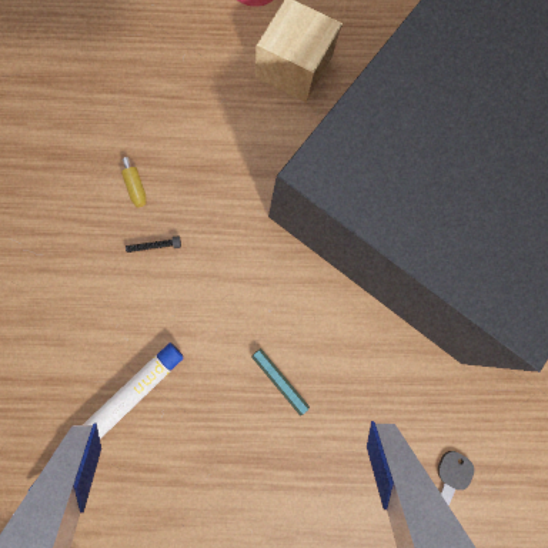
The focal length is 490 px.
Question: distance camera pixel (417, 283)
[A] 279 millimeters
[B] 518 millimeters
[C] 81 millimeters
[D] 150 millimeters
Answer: A

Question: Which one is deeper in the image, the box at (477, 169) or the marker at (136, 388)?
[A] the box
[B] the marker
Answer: B

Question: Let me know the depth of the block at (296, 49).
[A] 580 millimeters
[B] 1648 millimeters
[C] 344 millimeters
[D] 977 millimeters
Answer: C

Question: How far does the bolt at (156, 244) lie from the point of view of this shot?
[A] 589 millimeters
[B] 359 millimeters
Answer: B

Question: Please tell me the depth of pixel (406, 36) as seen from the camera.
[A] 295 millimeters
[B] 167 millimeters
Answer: A

